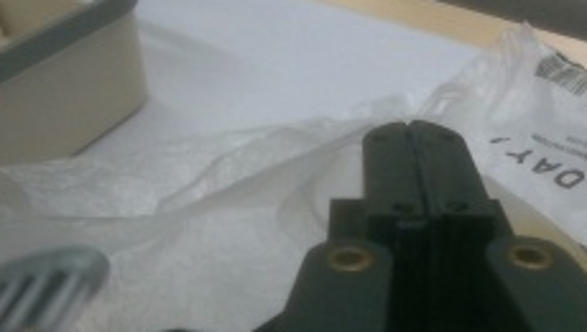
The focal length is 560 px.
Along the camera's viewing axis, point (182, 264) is 29.0 centimeters out.
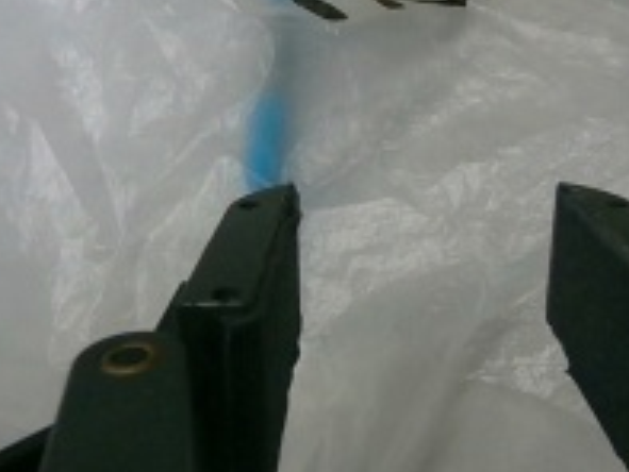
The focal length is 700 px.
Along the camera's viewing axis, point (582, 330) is 9.2 centimeters out.
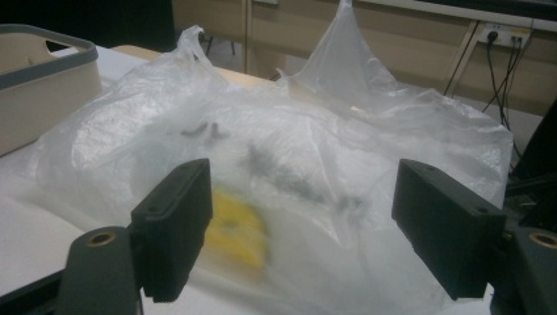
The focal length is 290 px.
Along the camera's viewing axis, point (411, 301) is 21.7 centimeters out.
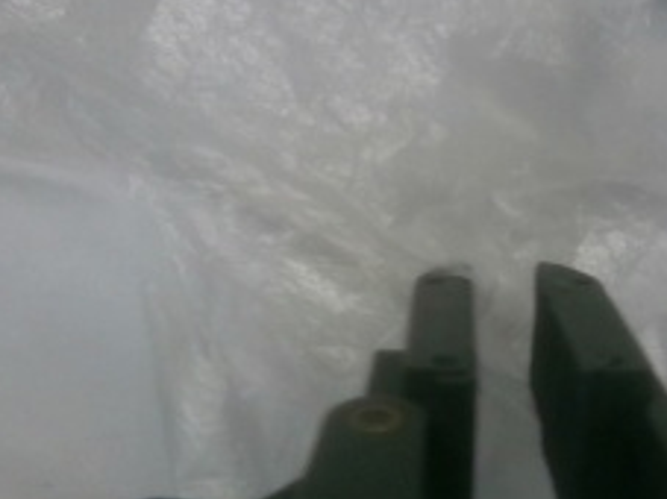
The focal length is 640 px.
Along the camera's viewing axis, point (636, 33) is 12.0 centimeters out.
